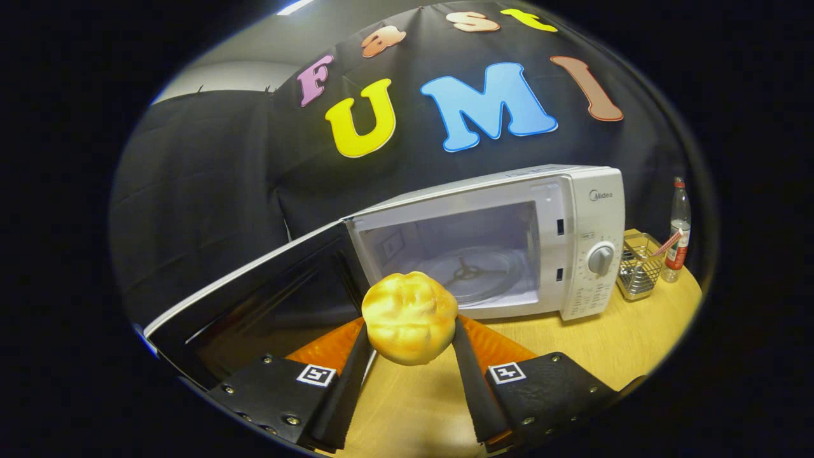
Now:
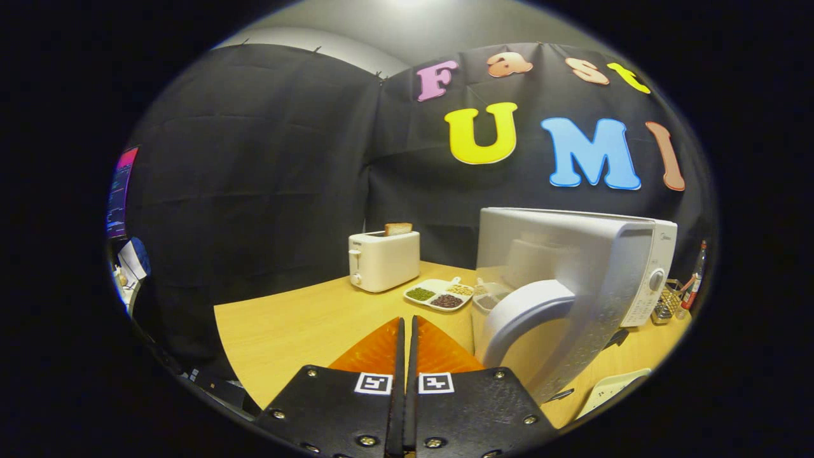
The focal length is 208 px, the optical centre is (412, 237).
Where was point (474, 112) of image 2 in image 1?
[350, 101]
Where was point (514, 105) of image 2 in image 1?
[387, 81]
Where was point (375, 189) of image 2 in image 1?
[288, 208]
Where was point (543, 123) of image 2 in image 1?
[423, 89]
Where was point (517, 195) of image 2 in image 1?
[415, 176]
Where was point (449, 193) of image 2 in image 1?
[349, 193]
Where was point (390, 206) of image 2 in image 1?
[306, 222]
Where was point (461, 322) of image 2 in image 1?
hidden
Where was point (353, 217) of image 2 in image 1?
[278, 243]
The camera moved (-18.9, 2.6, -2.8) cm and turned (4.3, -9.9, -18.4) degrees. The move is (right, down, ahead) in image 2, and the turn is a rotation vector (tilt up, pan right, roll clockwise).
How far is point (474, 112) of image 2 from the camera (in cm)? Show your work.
In image 1: (350, 101)
Lens distortion: too large to triangulate
Depth by eye ≈ 68.0 cm
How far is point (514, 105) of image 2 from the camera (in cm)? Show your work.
In image 1: (387, 81)
Lens distortion: too large to triangulate
Depth by eye ≈ 57.6 cm
